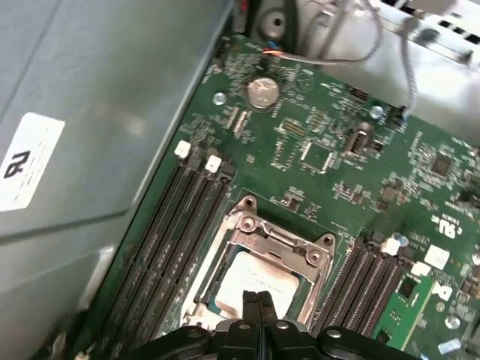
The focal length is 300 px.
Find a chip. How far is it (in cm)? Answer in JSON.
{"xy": [442, 164], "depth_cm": 18.7}
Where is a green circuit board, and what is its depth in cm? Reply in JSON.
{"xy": [316, 187], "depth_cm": 19.0}
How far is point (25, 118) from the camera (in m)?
0.078
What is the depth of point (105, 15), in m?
0.089
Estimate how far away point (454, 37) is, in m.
0.195
